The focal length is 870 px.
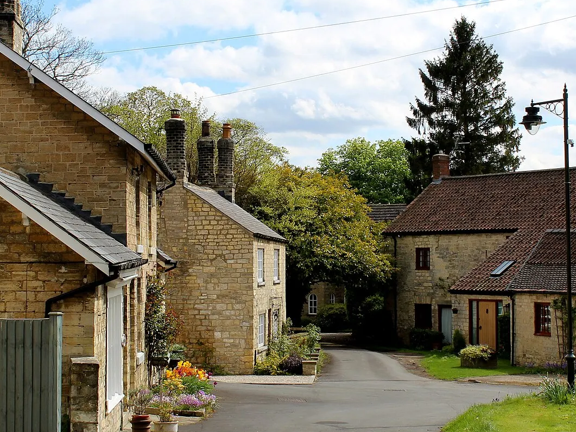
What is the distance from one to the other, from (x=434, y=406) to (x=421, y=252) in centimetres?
2448

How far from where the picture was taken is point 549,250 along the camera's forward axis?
3568cm

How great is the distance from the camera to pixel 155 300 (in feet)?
77.3

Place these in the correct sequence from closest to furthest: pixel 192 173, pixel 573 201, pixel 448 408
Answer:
pixel 448 408, pixel 573 201, pixel 192 173

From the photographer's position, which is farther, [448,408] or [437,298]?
[437,298]

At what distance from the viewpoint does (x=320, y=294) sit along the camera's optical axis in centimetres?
6250

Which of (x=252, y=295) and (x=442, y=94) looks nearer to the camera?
(x=252, y=295)

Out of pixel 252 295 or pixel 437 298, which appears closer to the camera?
pixel 252 295

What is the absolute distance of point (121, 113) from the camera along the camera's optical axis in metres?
55.9

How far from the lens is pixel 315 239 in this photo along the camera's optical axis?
45.2 metres

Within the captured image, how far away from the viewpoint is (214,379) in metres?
29.9

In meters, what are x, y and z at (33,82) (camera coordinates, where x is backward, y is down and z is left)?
(-19.17, -2.95, 5.59)

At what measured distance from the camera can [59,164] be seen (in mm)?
19352

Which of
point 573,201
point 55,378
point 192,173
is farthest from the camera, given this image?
point 192,173

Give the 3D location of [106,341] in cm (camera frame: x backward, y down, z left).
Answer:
(-1598, 228, 331)

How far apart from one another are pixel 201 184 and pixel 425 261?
15.0 meters

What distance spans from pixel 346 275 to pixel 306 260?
260 centimetres

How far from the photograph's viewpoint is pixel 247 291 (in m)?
31.5

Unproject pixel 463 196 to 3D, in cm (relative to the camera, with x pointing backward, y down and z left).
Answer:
(-4782, -110, -977)

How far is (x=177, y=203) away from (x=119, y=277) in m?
17.3

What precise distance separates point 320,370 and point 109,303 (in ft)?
63.1

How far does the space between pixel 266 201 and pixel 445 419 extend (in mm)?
26613

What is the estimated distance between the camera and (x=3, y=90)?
63.2ft
